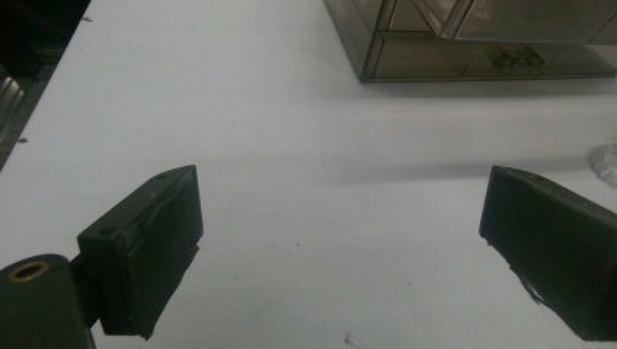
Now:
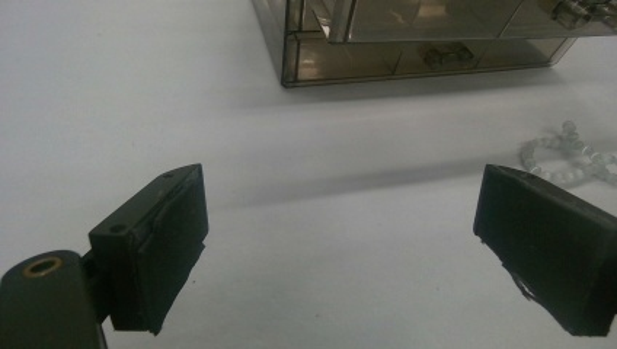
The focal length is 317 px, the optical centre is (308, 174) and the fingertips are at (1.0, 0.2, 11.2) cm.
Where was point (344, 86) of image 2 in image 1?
[415, 85]
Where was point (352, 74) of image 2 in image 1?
[424, 74]
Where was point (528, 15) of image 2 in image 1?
out of view
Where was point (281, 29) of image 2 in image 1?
[370, 27]
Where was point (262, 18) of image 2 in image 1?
[337, 18]
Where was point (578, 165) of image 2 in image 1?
out of view
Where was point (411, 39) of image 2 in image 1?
[505, 40]
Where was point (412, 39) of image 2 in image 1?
[506, 40]
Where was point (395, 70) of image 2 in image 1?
[464, 72]
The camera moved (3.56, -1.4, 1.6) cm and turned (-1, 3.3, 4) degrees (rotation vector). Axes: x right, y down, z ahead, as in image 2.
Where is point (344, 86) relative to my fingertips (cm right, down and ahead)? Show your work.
In image 1: (415, 85)
Lens distortion: small
Without the rotation = (415, 85) rotated by (1, -3.3, -4) degrees = (389, 74)
Shift in x = 389 − 344 = 45 px
Pixels from centre = 389 − 308 = 81 px
Depth = (focal length × move right − pixels from centre × move ahead) ÷ shift = (317 × 3.56 − 81 × 1.6) ÷ 45 = (1128.52 − 129.6) ÷ 45 = 998.92 ÷ 45 = 22.2 cm
Right of the camera = (x − centre x) × depth ÷ focal length = (344 − 308) × 22.2 ÷ 317 = 2.5 cm
Down from the camera = (y − centre y) × depth ÷ focal length = (86 − 174) × 22.2 ÷ 317 = -6.2 cm
Offset = (right, down, depth) − fingertips = (2.5, -6.2, 22.2) − (1.0, 0.2, 11.2) = (1.5, -6.4, 11.0) cm
Between the fingers? no
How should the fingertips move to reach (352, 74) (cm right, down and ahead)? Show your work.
In image 1: (424, 74)
Lens distortion: small
Without the rotation = (424, 74) rotated by (1, -3.3, -4) degrees = (397, 63)
Shift in x = 397 − 352 = 45 px
Pixels from centre = 397 − 308 = 89 px
Depth = (focal length × move right − pixels from centre × move ahead) ÷ shift = (317 × 3.56 − 89 × 1.6) ÷ 45 = (1128.52 − 142.4) ÷ 45 = 986.12 ÷ 45 = 21.9 cm
Right of the camera = (x − centre x) × depth ÷ focal length = (352 − 308) × 21.9 ÷ 317 = 3.0 cm
Down from the camera = (y − centre y) × depth ÷ focal length = (74 − 174) × 21.9 ÷ 317 = -6.9 cm
Offset = (right, down, depth) − fingertips = (3.0, -6.9, 21.9) − (1.0, 0.2, 11.2) = (2.0, -7.1, 10.7) cm
Between the fingers? no
